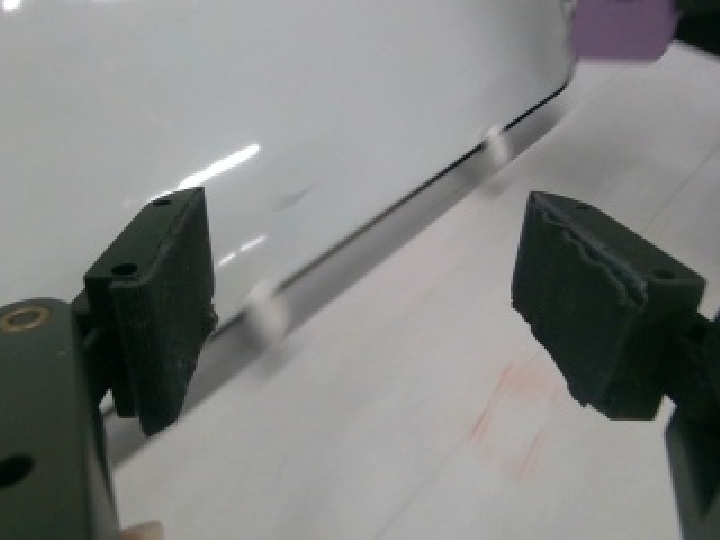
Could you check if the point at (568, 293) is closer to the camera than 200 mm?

Yes.

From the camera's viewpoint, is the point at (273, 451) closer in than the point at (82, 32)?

No.

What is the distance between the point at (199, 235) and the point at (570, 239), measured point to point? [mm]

Approx. 72 mm.

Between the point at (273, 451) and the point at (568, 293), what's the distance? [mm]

Approx. 137 mm.

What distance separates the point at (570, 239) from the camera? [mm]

Approx. 91 mm.

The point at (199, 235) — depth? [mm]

Approx. 99 mm.

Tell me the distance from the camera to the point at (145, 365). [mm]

Approx. 77 mm.

